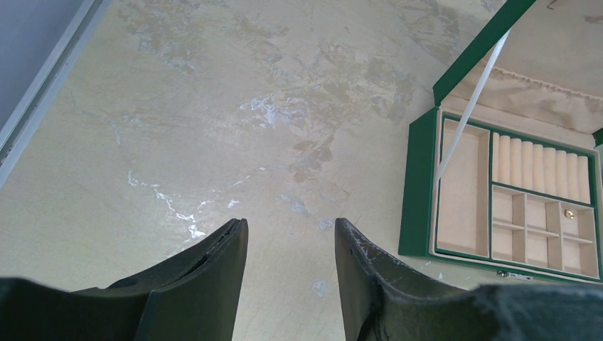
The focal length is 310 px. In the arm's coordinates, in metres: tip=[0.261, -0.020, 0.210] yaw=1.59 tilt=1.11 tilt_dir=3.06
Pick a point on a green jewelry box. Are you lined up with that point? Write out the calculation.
Green jewelry box: at (505, 216)
Where the gripper would land, going straight down: (263, 242)
Error right in the picture ≈ 0.278 m
Error up in the picture ≈ 0.030 m
Picture right, in the arm's axes = (cos(yaw), sin(yaw)) = (cos(1.59), sin(1.59)) = (-0.019, 1.000)
Picture up, in the arm's axes = (-sin(yaw), cos(yaw)) = (-1.000, -0.019)
Move = error right * picture right + error up * picture up = 0.278 * (-0.019, 1.000) + 0.030 * (-1.000, -0.019) = (-0.035, 0.277) m
Target = tip + move = (0.261, -0.020) + (-0.035, 0.277) = (0.226, 0.257) m
Distance to move = sqrt((-0.035)^2 + 0.277^2) = 0.279 m
Lined up (within 0.02 m)? 0.279 >= 0.02, so no
